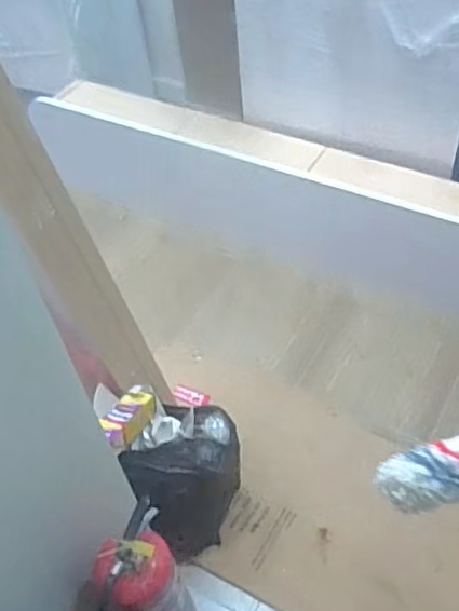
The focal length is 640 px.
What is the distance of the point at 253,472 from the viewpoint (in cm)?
167.7

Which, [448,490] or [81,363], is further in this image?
[81,363]

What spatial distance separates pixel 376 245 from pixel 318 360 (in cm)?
46.1

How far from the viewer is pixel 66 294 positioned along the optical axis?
1.249 metres

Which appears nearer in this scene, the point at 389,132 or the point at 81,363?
the point at 81,363

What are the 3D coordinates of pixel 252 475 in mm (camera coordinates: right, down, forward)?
(60, 452, 1669)

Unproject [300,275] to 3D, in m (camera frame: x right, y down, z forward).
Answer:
(0.249, -0.100, 2.221)

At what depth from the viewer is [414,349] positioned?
1.891 meters

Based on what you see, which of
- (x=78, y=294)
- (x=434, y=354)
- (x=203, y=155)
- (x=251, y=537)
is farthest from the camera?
(x=203, y=155)

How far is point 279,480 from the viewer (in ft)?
5.424

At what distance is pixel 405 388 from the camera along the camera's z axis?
1.816m

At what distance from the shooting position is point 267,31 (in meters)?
1.899

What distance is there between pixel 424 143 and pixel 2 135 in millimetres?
1278

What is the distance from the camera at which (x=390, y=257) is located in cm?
209.2

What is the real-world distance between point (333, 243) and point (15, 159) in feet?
4.413

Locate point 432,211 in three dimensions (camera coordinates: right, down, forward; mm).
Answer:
(619, -286, 1930)

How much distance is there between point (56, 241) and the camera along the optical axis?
3.809ft

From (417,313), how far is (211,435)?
880mm

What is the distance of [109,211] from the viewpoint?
245.0 cm

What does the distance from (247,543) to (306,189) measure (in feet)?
4.029

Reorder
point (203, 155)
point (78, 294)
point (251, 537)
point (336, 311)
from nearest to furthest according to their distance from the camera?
point (78, 294) < point (251, 537) < point (336, 311) < point (203, 155)

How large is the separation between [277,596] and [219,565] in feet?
0.503

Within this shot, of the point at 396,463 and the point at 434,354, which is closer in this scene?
the point at 396,463
